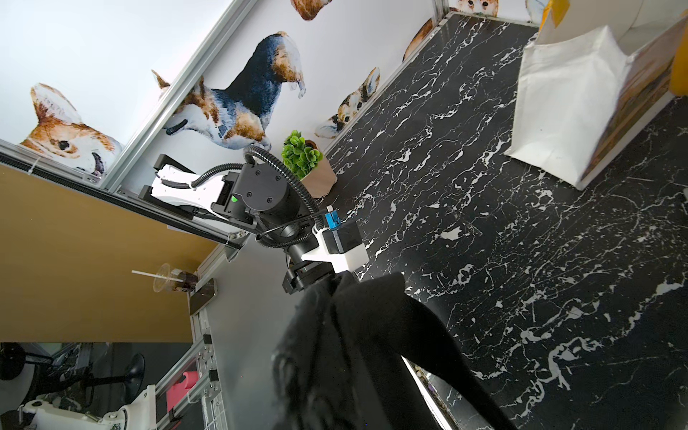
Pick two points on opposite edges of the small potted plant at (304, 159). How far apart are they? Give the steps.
Physical span ≈ 18.4 cm
Opposite edges: (286, 138), (330, 189)
Span in pixels = √((330 − 286)² + (189 − 138)²) = 67 px
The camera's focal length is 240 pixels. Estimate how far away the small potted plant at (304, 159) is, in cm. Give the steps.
Distance from the camera = focal length × physical span / span in pixels = 240 × 18.4 / 67 = 65.9 cm
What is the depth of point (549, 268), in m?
0.416
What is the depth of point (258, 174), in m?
0.286
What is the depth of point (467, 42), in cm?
67.8
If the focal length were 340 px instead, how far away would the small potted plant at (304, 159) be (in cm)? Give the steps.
Distance from the camera = focal length × physical span / span in pixels = 340 × 18.4 / 67 = 93.4 cm
